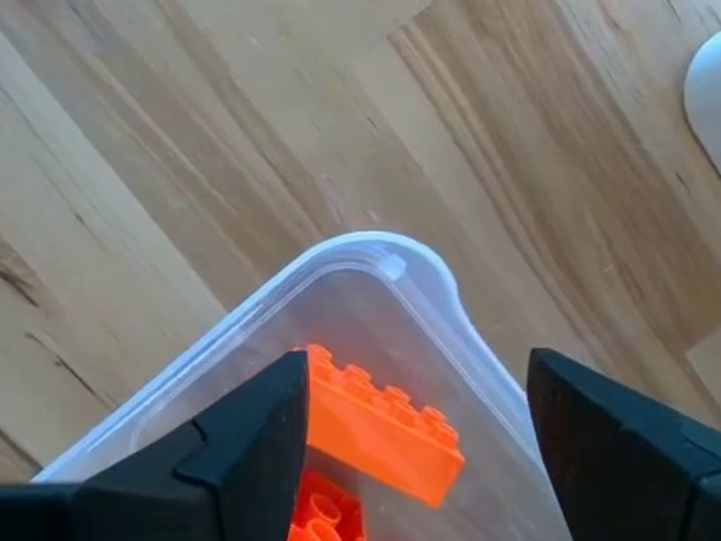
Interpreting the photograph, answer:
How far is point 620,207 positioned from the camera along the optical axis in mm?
212

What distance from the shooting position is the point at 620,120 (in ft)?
0.69

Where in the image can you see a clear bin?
(388, 265)

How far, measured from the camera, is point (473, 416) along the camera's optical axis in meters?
0.21

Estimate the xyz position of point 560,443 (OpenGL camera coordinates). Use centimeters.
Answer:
(3.4, -2.9, -8.9)

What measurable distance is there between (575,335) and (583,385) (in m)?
0.14

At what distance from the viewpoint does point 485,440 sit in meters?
0.21

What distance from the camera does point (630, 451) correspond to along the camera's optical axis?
0.07m

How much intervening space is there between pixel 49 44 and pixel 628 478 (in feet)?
0.70

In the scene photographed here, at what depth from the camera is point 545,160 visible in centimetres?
20.7

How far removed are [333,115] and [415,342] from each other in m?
0.09

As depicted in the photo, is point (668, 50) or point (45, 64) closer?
point (45, 64)

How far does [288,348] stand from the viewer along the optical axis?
204mm

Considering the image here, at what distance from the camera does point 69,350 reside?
19.7 cm

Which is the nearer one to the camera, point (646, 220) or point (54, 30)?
point (54, 30)

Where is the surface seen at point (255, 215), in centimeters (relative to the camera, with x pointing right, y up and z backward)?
(-3.8, 2.0, -20.0)

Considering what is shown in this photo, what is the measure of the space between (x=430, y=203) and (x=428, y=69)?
5.0 centimetres
